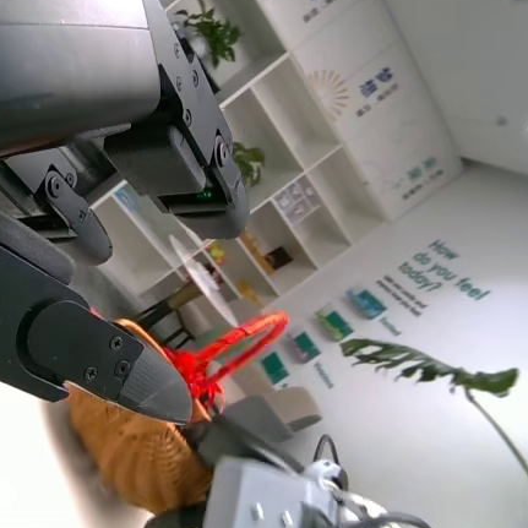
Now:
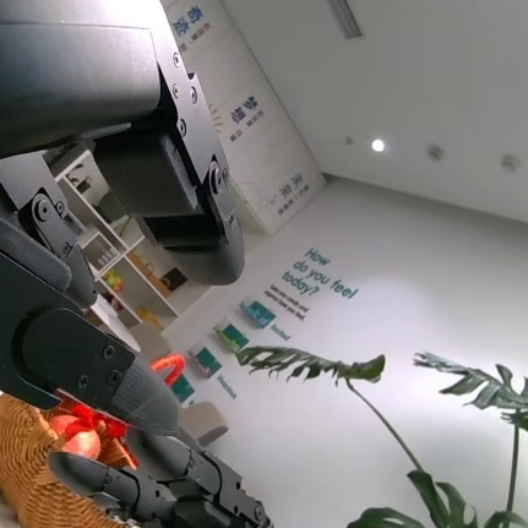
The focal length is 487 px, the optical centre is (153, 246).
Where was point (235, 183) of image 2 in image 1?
[356, 162]
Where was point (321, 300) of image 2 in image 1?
[443, 298]
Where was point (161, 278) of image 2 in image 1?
[265, 256]
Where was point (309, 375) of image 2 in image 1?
[422, 378]
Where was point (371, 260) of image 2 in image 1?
[511, 260]
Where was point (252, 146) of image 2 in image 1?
[381, 123]
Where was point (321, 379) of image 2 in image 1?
[436, 383]
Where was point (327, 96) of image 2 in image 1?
[480, 69]
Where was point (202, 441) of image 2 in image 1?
[293, 426]
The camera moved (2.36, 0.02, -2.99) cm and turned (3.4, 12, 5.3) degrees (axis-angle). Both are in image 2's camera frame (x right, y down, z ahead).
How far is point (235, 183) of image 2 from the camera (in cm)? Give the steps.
In image 1: (356, 162)
Lens distortion: small
With the camera's turn undone = (356, 162) rotated by (-3.4, -12, -5.3) degrees = (237, 183)
Shift in x = 237 - 235 = 2 px, too small to triangulate
Estimated depth ≈ 402.5 cm
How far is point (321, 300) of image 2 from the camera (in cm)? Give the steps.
In image 1: (443, 298)
Lens distortion: small
With the camera's turn undone = (443, 298) rotated by (-3.4, -12, -5.3) degrees = (324, 301)
Shift in x = 324 - 321 = 3 px, too small to triangulate
Estimated depth ≈ 336.8 cm
